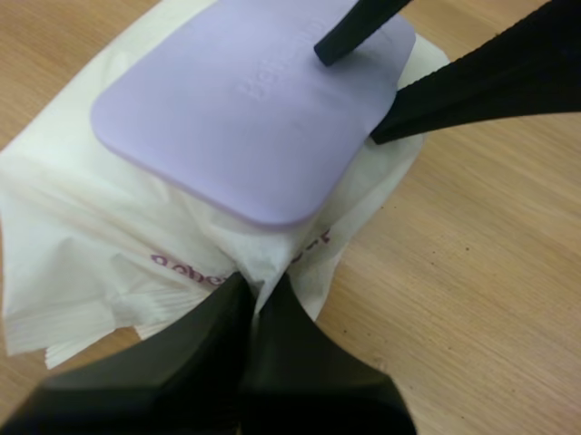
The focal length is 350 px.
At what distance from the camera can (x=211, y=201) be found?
91 mm

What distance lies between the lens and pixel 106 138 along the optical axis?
9.5 cm

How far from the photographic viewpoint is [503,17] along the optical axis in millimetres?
323

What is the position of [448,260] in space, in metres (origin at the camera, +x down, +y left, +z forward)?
(0.024, -0.083, 0.193)

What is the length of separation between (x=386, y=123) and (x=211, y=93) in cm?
5.3

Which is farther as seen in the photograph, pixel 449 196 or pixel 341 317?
pixel 449 196

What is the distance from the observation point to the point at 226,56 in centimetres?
10.5

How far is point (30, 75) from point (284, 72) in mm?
160

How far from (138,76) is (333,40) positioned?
0.06m

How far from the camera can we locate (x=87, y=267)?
11.6cm

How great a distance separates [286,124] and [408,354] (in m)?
0.13

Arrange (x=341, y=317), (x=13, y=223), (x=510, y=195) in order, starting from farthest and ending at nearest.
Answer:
(x=510, y=195), (x=341, y=317), (x=13, y=223)

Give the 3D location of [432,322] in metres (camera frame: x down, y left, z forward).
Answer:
(0.053, -0.068, 0.175)

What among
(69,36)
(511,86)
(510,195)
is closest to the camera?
(511,86)

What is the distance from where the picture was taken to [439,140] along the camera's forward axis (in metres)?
0.23

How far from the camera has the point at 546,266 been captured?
0.21 metres

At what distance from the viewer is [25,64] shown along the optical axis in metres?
0.19

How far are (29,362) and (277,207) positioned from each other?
0.12 metres

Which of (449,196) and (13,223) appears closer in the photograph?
(13,223)

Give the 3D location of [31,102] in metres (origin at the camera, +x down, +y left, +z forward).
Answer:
(-0.057, 0.134, 0.176)

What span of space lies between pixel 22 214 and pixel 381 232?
0.16m

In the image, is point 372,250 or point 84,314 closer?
point 84,314

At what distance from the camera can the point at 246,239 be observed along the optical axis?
0.322 feet
